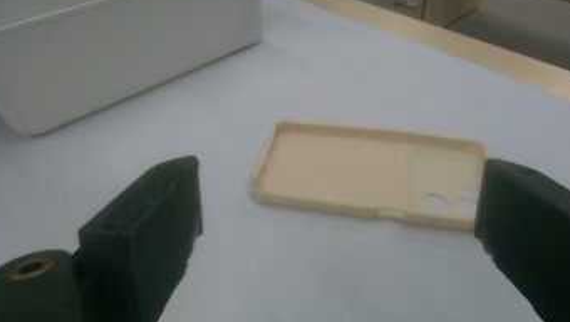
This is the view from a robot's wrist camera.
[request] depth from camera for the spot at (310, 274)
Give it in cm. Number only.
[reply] 21.6
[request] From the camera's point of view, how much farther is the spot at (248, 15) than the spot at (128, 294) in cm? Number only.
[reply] 32.1
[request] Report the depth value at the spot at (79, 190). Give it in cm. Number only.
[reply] 27.8
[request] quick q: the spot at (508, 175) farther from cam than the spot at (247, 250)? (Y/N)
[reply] N
